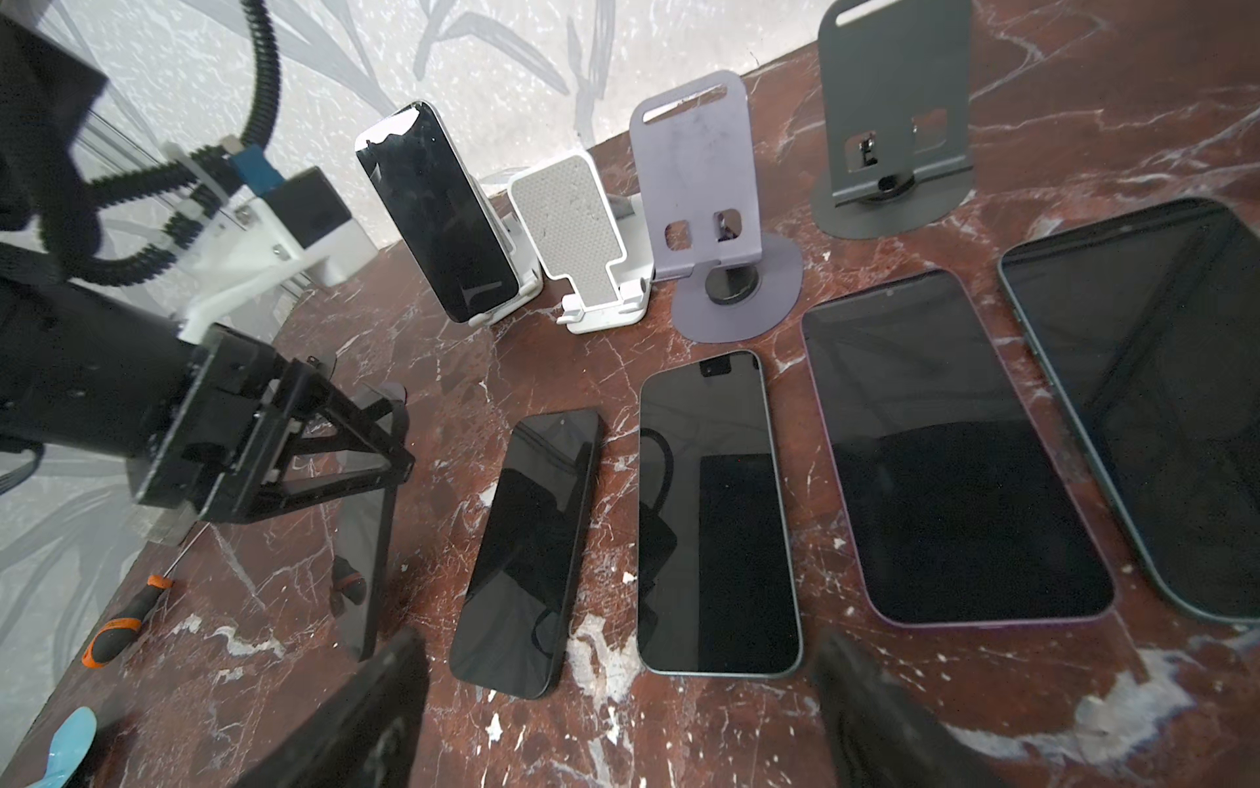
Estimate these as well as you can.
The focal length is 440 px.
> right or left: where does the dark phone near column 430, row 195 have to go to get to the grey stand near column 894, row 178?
Right.
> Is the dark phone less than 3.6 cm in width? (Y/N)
N.
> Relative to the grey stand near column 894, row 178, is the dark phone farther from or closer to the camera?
Farther.
